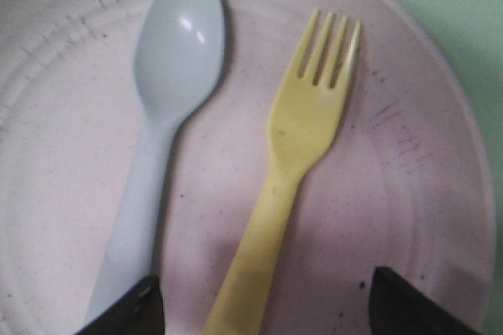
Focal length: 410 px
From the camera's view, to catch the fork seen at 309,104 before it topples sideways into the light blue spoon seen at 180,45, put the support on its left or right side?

Left

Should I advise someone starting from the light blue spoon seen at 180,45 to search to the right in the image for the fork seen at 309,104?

Yes

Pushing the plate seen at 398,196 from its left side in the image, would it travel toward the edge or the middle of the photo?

The edge

